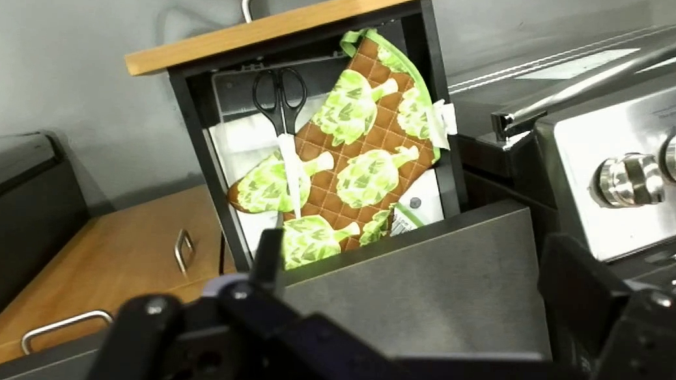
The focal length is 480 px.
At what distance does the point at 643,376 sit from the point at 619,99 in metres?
0.43

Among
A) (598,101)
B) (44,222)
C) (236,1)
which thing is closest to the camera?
(598,101)

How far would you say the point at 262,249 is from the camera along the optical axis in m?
0.14

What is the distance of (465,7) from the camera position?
1.32 meters

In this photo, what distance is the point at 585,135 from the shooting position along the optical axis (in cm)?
43.6

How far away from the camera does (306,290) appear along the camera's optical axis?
462 millimetres

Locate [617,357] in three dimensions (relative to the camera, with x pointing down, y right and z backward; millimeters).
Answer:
(31, 52, -89)

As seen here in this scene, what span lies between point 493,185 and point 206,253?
40.7cm

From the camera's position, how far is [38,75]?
1189 millimetres

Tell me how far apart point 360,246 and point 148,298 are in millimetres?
438

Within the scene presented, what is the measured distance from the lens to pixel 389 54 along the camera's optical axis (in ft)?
1.62

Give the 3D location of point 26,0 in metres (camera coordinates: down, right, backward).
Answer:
(-0.457, -0.752, -1.151)

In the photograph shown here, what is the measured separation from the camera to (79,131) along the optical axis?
123.5cm

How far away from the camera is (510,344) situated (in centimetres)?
52.4

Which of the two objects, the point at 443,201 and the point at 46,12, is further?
the point at 46,12

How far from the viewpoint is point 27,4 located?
1153 mm

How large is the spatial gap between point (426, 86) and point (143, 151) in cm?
97.3

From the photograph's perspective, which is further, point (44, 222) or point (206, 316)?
point (44, 222)

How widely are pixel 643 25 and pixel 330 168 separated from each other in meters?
1.32

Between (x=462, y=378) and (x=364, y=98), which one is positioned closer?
(x=462, y=378)

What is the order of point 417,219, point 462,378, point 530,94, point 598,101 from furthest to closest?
point 530,94, point 417,219, point 598,101, point 462,378

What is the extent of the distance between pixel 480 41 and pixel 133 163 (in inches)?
39.75

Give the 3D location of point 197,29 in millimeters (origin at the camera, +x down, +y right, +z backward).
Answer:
(-416, -364, -1241)
